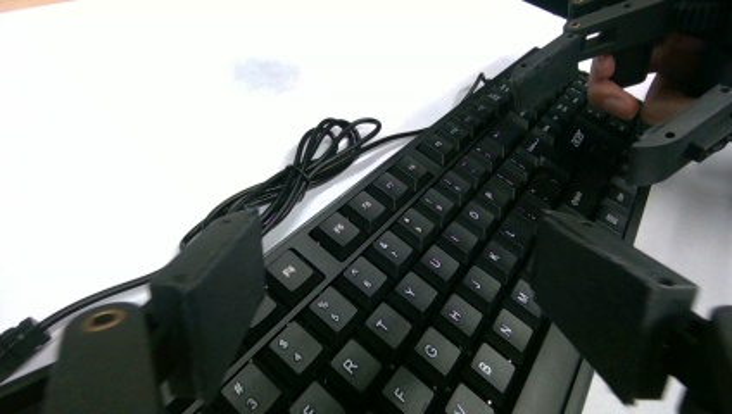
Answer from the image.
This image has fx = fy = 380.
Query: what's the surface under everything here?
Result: Everything is resting on a plain white tabletop or similar flat white surface.
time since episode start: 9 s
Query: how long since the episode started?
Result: 9 seconds
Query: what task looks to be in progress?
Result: Two grippers seem to be handling or reaching for a computer keyboard, one of them held by a hand.
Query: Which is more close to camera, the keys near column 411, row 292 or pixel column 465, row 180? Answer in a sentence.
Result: I'd say the keys near column 411, row 292.
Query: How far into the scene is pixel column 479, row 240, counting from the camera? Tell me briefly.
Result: Approximately 17.3 centimeters.
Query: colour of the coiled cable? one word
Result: Black
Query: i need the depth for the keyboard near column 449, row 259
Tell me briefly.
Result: Approximately 16.1 centimeters.
